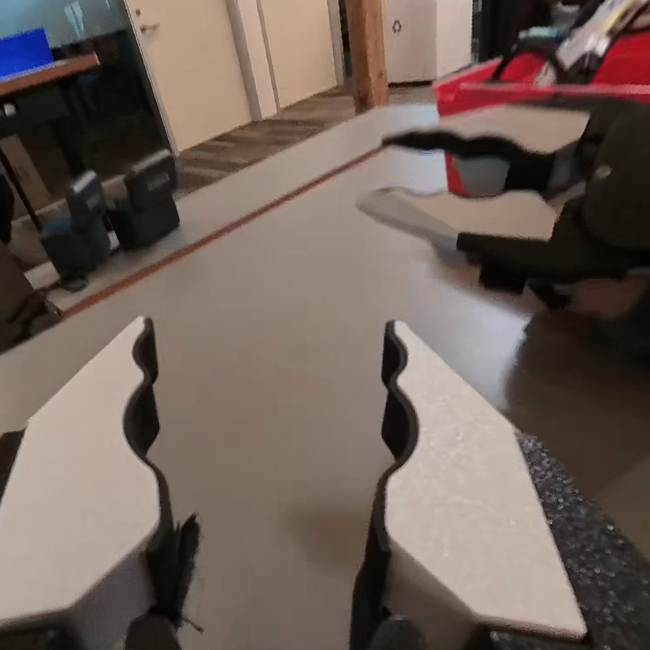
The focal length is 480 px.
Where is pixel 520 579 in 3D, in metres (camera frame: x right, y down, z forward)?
(0.026, 0.035, 0.066)

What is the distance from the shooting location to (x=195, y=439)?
11.06 inches

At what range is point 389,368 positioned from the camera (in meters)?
0.129

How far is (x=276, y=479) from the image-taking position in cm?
24.9

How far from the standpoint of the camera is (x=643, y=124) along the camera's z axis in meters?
0.248

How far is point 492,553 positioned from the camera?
7.0 centimetres

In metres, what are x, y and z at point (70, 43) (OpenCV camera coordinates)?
(-1.822, -1.941, 3.393)

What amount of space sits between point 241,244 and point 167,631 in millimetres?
483

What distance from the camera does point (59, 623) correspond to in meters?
0.054

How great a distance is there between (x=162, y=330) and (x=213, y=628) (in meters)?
0.257

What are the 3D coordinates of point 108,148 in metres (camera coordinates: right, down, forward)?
(-1.751, -1.361, 3.781)

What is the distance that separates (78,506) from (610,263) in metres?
0.237

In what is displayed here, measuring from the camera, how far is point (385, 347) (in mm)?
129

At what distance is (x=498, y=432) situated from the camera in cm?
9.4

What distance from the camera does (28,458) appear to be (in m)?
0.076
